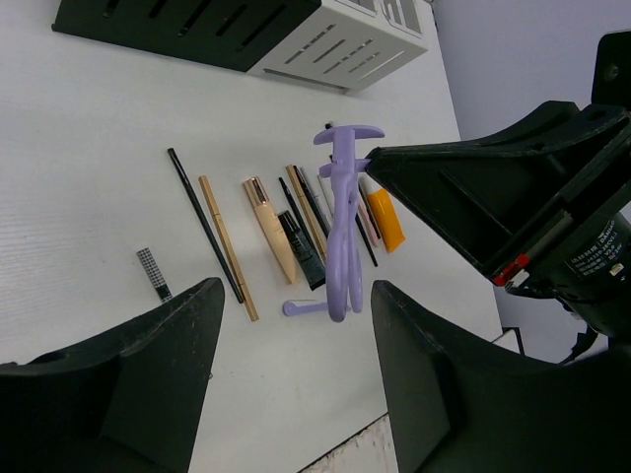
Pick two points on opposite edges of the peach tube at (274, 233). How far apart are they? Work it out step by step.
Real span ≈ 12.0 cm
Endpoints: (248, 179), (297, 281)
Span in the image = √((297 − 248)² + (281 − 179)²) = 113 px
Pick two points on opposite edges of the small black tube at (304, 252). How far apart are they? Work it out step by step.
Real span ≈ 9.5 cm
Endpoints: (285, 211), (320, 285)
Span in the image = √((320 − 285)² + (285 − 211)²) = 82 px
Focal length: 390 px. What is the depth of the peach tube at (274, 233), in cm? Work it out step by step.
Depth = focal length × real span / span in the image = 390 × 12.0 / 113 = 41.4 cm
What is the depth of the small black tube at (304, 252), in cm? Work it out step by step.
Depth = focal length × real span / span in the image = 390 × 9.5 / 82 = 45.2 cm
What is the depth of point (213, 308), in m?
0.135
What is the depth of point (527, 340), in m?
0.776
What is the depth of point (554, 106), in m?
0.210
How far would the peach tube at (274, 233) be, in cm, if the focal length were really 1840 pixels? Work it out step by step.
Depth = focal length × real span / span in the image = 1840 × 12.0 / 113 = 195.4 cm
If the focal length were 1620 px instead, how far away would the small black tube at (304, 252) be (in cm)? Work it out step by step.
Depth = focal length × real span / span in the image = 1620 × 9.5 / 82 = 187.7 cm
